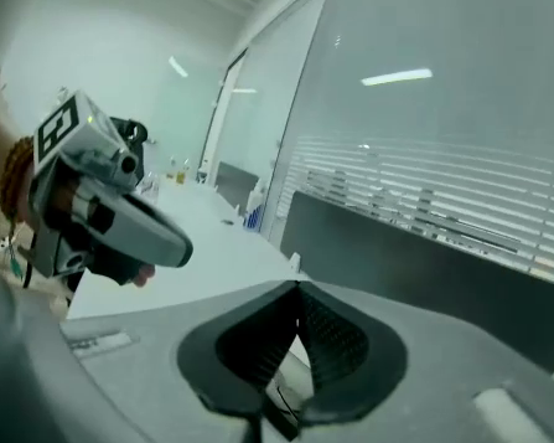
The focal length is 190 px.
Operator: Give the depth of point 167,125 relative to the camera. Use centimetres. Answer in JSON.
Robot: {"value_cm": 220.4}
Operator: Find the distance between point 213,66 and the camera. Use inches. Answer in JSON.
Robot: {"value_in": 83.4}
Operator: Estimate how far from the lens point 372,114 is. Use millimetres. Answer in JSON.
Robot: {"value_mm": 460}
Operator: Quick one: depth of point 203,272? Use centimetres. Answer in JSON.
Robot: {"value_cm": 50.3}
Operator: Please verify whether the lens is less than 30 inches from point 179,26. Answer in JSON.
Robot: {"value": false}
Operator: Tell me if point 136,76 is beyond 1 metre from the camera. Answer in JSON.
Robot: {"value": true}
